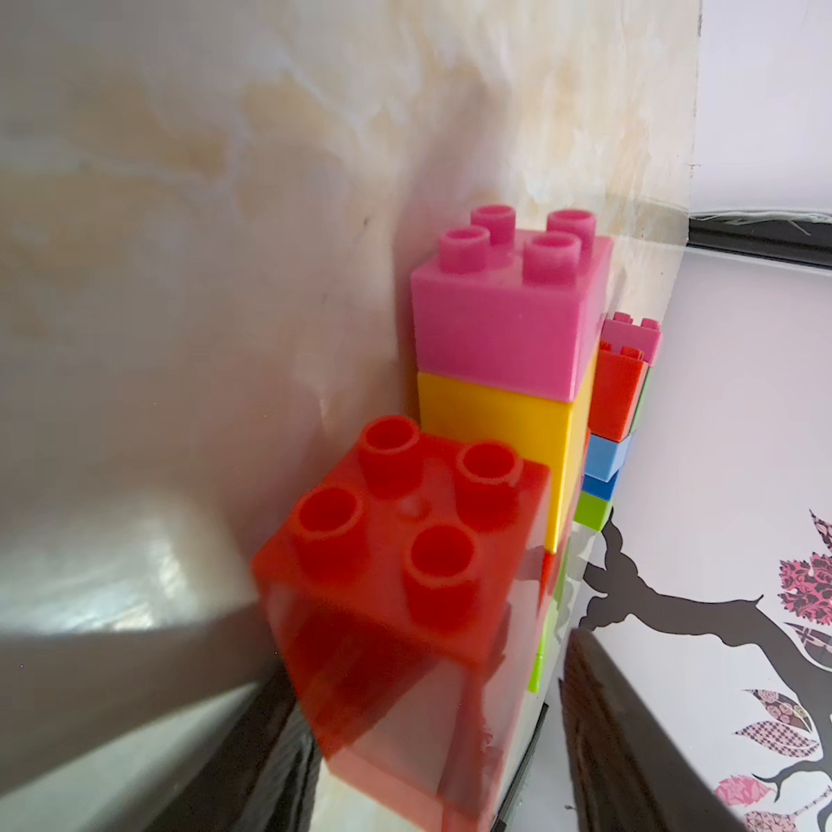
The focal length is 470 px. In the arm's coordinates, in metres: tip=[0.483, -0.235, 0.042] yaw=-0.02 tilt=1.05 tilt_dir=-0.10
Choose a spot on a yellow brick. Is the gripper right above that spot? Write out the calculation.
Yellow brick: pixel (467, 411)
Going straight down, the gripper lands at: (439, 662)
Offset right in the picture ≈ 0.026 m
Offset up in the picture ≈ 0.040 m
Picture right, in the arm's axes = (cos(yaw), sin(yaw)) = (cos(-0.02), sin(-0.02)) = (1.000, -0.020)
Picture up, in the arm's axes = (-sin(yaw), cos(yaw)) = (0.020, 1.000)
Move = offset right * picture right + offset up * picture up = 0.026 * (1.000, -0.020) + 0.040 * (0.020, 1.000) = (0.027, 0.039) m
Target = tip + move = (0.483, -0.235) + (0.027, 0.039) = (0.510, -0.196) m
Distance to move = sqrt(0.027^2 + 0.039^2) = 0.047 m
Lined up (within 0.02 m)? 0.047 >= 0.02, so no
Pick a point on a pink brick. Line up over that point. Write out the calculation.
Pink brick: pixel (509, 290)
Going straight down, the gripper lands at: (439, 662)
Offset right in the picture ≈ 0.027 m
Offset up in the picture ≈ 0.066 m
Picture right, in the arm's axes = (cos(yaw), sin(yaw)) = (cos(-0.02), sin(-0.02)) = (1.000, -0.020)
Picture up, in the arm's axes = (-sin(yaw), cos(yaw)) = (0.020, 1.000)
Move = offset right * picture right + offset up * picture up = 0.027 * (1.000, -0.020) + 0.066 * (0.020, 1.000) = (0.028, 0.065) m
Target = tip + move = (0.483, -0.235) + (0.028, 0.065) = (0.511, -0.170) m
Distance to move = sqrt(0.028^2 + 0.065^2) = 0.071 m
Lined up before moving (within 0.02 m)? 0.071 >= 0.02, so no
